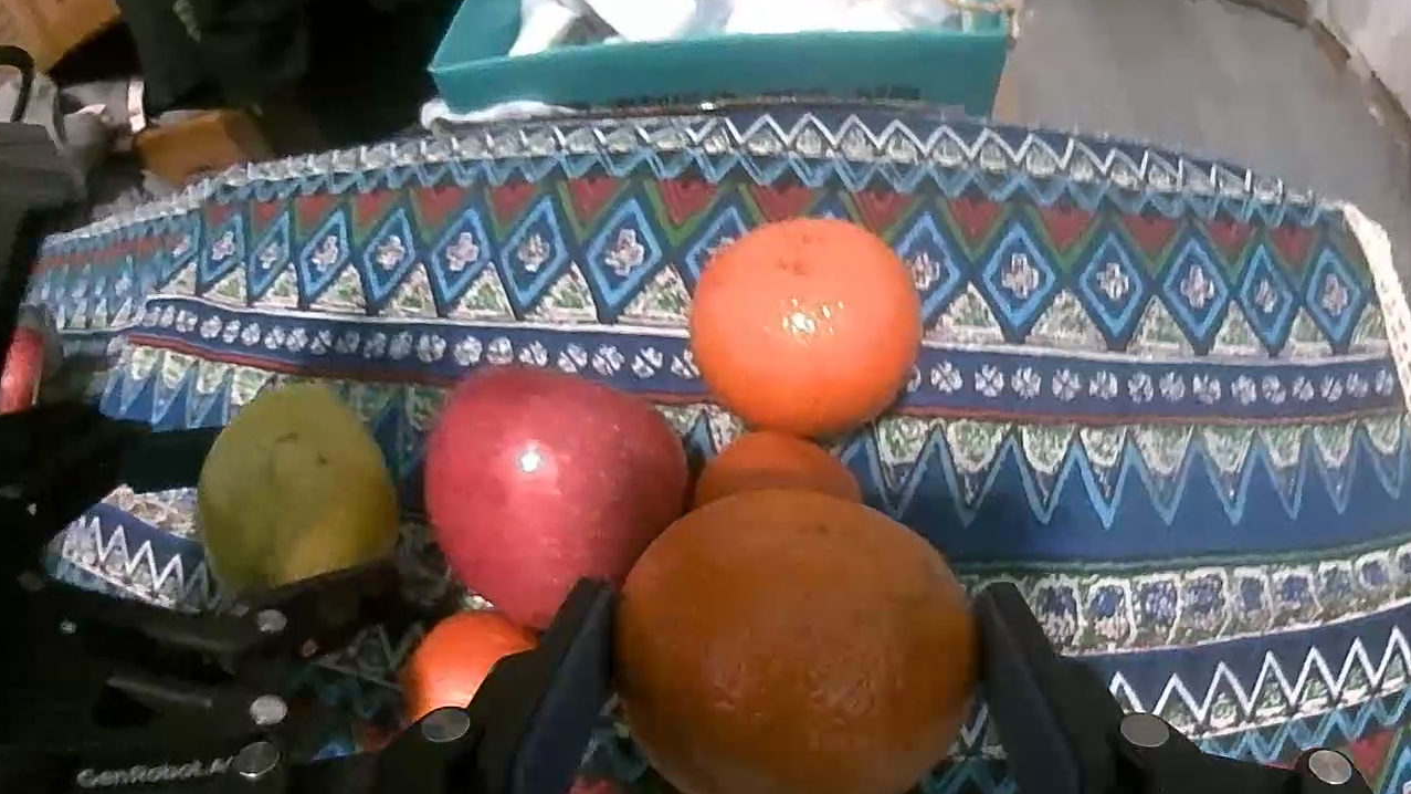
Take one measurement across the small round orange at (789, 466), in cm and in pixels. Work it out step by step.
Actual span: about 3.7 cm
Opposite edges: (702, 470), (845, 465)
Span in the image = sqrt((845 - 702)^2 + (470 - 465)^2) = 143 px
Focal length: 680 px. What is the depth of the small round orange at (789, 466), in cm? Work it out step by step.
Distance = focal length * actual span / span in the image = 680 * 3.7 / 143 = 17.6 cm
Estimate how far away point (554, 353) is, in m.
0.230
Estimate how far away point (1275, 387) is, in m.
0.210
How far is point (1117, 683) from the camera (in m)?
0.176
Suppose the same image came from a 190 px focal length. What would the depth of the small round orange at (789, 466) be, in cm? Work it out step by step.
Distance = focal length * actual span / span in the image = 190 * 3.7 / 143 = 4.9 cm
